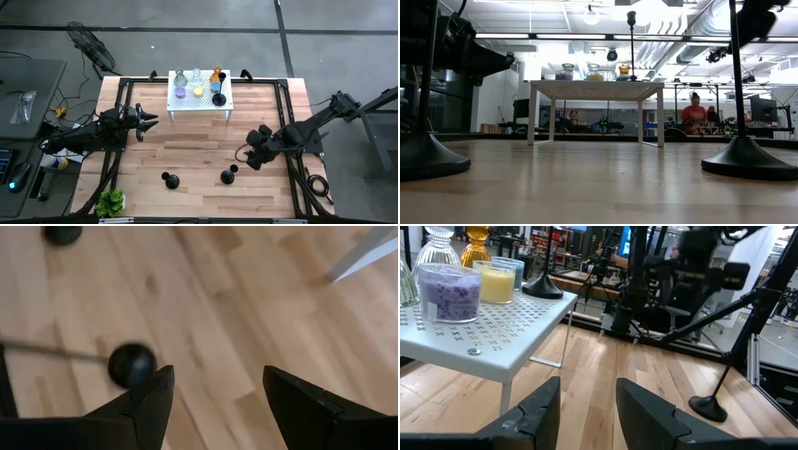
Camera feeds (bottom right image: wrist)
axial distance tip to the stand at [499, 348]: 8 cm
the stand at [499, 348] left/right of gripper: left
